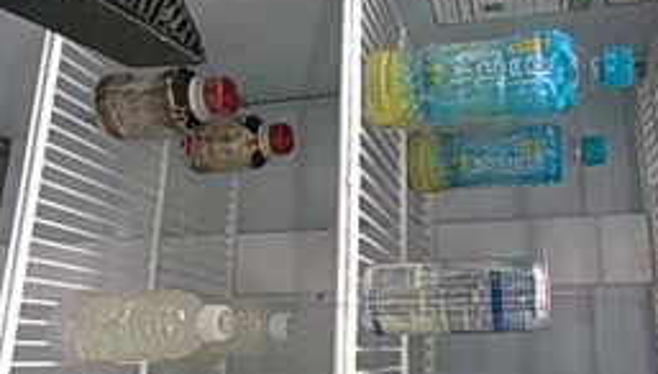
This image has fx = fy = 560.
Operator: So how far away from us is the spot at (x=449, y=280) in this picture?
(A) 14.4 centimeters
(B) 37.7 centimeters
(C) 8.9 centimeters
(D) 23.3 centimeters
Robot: (B) 37.7 centimeters
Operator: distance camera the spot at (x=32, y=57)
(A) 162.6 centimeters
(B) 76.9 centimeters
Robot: (B) 76.9 centimeters
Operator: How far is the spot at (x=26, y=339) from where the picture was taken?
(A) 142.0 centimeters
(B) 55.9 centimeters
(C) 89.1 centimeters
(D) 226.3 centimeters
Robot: (B) 55.9 centimeters
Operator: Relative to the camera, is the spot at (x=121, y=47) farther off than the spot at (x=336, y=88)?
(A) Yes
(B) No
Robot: (B) No
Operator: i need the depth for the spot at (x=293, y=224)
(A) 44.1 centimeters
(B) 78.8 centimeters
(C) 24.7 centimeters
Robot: (B) 78.8 centimeters
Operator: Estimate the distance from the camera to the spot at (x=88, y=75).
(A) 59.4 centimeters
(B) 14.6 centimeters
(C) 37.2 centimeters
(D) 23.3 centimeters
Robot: (A) 59.4 centimeters
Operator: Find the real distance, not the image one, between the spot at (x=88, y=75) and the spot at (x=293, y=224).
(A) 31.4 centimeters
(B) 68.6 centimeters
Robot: (A) 31.4 centimeters
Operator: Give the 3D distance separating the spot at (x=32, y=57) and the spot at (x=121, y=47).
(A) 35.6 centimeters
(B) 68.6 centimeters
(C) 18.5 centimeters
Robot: (B) 68.6 centimeters
